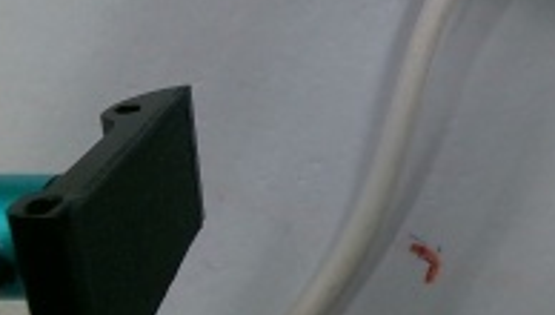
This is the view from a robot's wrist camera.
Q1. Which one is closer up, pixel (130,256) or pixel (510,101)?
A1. Pixel (130,256).

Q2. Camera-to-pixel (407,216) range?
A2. Approx. 16.6 cm.

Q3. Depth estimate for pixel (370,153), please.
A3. Approx. 16.7 cm.

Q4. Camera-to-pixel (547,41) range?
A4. Approx. 15.8 cm.

